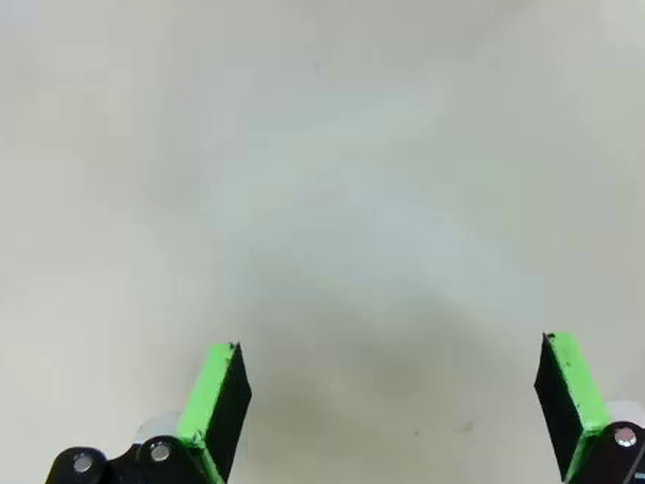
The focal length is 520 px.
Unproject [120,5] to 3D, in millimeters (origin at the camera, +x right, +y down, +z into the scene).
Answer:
(-112, -127, 251)

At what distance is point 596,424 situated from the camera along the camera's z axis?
0.314 ft

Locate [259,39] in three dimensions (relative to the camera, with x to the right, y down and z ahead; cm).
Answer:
(-3.3, -10.3, 25.3)

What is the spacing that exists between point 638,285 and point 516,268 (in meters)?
0.079

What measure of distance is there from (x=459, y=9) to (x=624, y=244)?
0.159 meters

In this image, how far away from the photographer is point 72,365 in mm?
241

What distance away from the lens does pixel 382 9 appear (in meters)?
0.257

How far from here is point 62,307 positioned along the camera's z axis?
9.54 inches

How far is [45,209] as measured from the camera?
24.4 centimetres

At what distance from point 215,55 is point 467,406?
0.218m

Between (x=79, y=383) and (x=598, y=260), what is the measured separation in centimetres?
27.8

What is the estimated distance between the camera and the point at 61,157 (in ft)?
0.806

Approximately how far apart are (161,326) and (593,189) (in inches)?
9.25

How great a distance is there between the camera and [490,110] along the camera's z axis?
25.7cm

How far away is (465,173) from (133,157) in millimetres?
166

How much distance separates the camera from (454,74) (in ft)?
0.843

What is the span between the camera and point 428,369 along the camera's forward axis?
24.9 centimetres

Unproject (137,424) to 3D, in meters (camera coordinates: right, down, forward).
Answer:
(-0.093, 0.091, 0.241)
